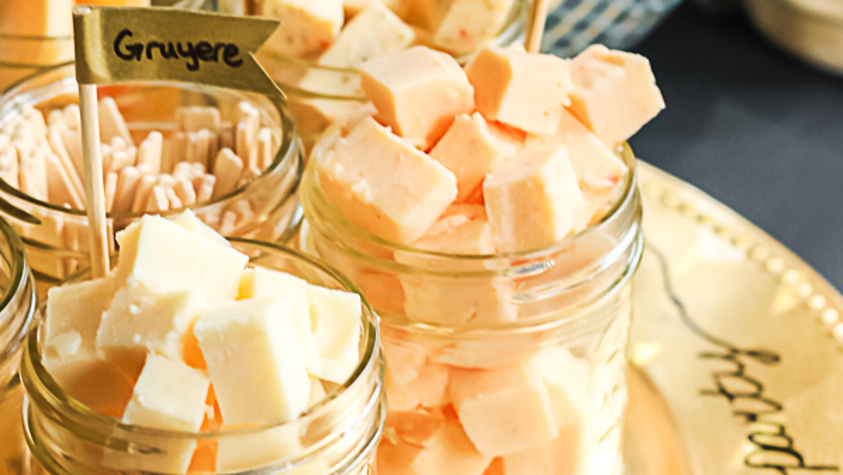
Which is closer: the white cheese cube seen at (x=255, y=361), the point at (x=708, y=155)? the white cheese cube seen at (x=255, y=361)
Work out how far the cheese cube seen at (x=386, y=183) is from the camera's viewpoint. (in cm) 42.8cm
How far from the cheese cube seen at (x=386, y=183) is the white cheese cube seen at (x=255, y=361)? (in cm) 6.5cm
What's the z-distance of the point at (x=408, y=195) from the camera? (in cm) 42.7cm
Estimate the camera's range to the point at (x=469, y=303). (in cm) 42.9cm
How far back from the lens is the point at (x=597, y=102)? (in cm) 44.4cm
